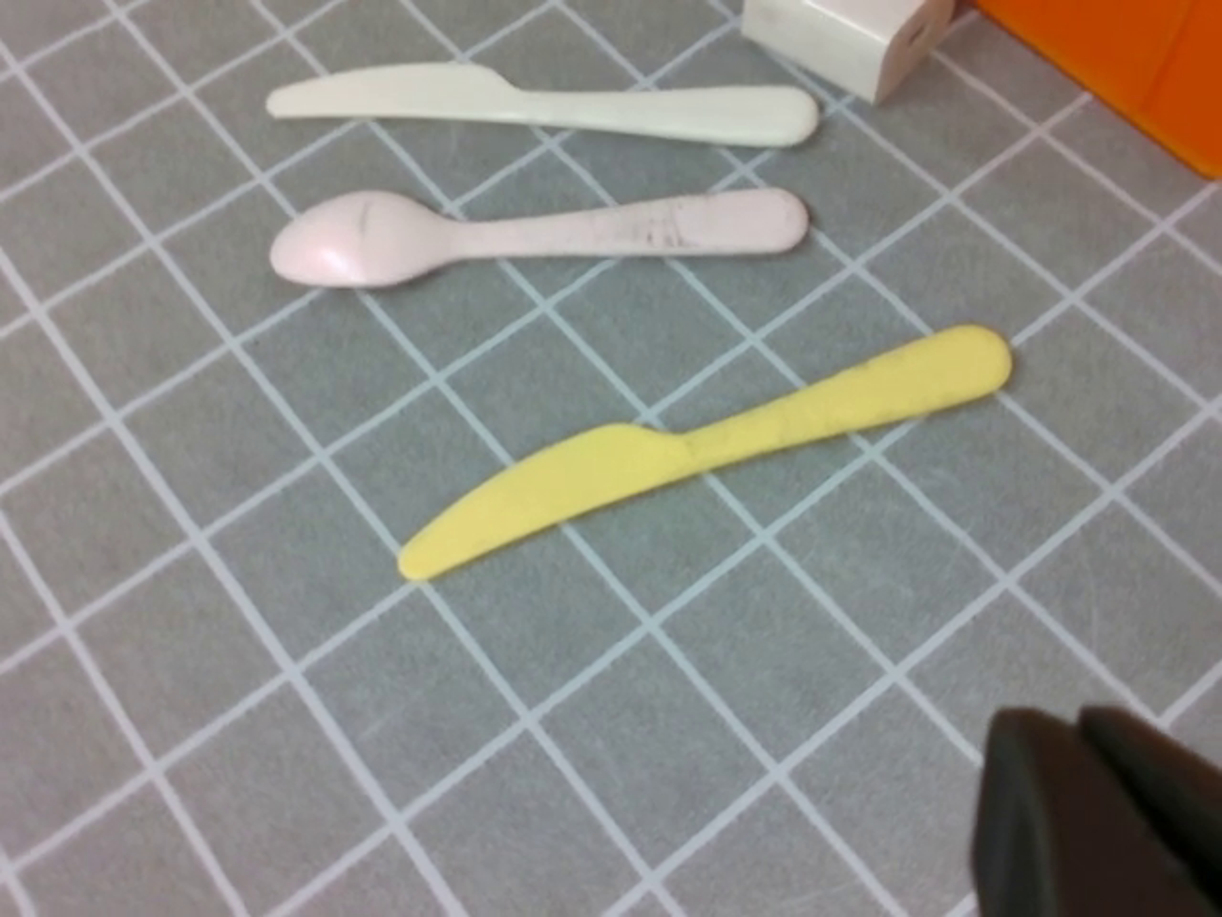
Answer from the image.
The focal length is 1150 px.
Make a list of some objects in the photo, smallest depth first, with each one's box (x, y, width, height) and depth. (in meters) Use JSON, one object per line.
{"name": "yellow plastic knife", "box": [399, 325, 613, 256], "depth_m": 0.319}
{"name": "orange plastic object", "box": [978, 0, 244, 178], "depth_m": 0.342}
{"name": "pink plastic spoon", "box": [271, 189, 539, 99], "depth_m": 0.347}
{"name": "white plastic knife", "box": [265, 63, 554, 84], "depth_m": 0.385}

